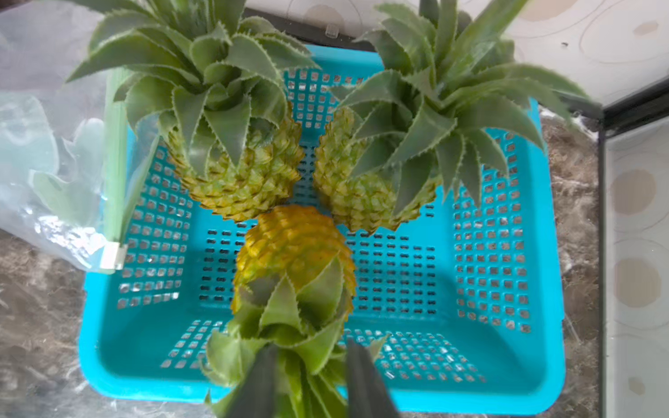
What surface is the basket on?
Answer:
A brown-grey marbled surface
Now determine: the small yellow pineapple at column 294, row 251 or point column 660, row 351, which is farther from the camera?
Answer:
Point column 660, row 351.
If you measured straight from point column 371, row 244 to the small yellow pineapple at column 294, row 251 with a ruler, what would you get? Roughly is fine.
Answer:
6in.
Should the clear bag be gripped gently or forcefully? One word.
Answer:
Gently
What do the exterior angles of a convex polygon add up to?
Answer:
360 degrees
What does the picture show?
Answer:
Pineapples with leafy green crowns sit in a turquoise perforated basket, with a clear plastic bag at the left.
